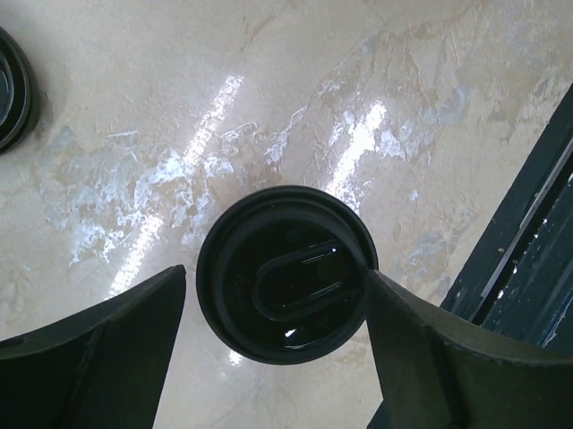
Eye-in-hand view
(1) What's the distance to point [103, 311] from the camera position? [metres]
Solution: 0.092
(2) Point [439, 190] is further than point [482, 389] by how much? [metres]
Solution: 0.218
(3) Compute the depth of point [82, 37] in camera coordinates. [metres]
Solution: 0.222
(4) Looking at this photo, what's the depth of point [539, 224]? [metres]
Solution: 0.293
